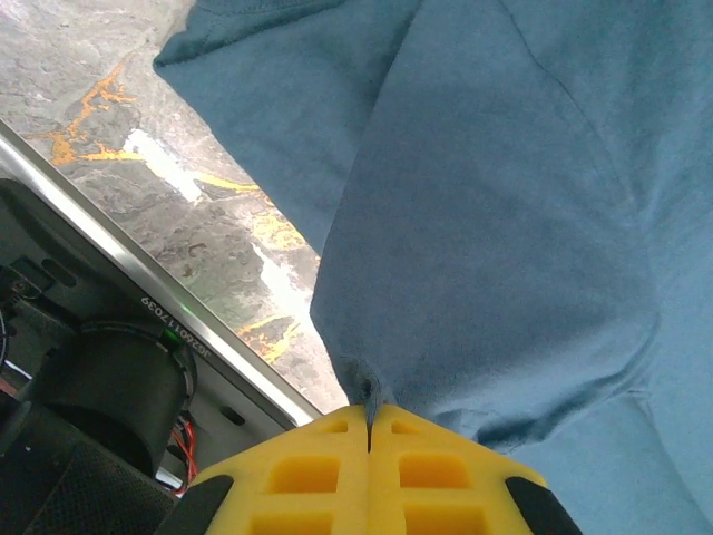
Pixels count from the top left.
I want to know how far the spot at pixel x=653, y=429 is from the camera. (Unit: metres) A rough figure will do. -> 0.25 metres.
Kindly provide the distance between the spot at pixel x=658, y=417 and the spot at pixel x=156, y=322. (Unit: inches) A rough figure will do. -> 11 inches.
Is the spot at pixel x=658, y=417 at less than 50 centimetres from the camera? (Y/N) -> Y.
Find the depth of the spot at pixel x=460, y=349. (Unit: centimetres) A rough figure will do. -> 19 centimetres.
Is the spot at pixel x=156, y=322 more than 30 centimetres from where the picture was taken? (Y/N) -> N.
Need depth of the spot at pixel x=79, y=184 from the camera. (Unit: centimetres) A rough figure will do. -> 19 centimetres.
